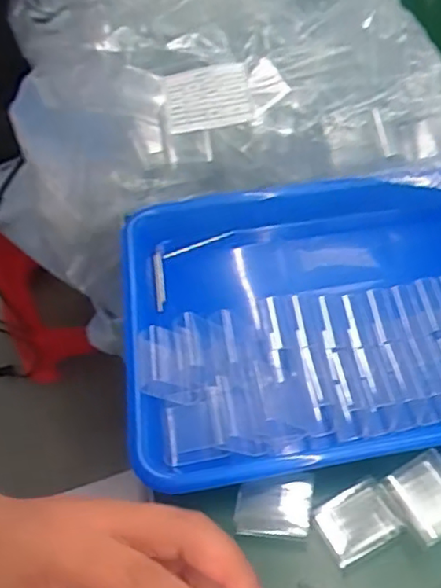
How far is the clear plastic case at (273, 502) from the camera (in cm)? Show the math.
Edge pixels: (235, 506), (312, 506)
Actual size ≈ 4.7 cm
Size in the image = 312 - 235 = 77 px
Focal length ≈ 610 px
Depth = focal length × actual size / size in the image = 610 × 4.7 / 77 = 37.2 cm
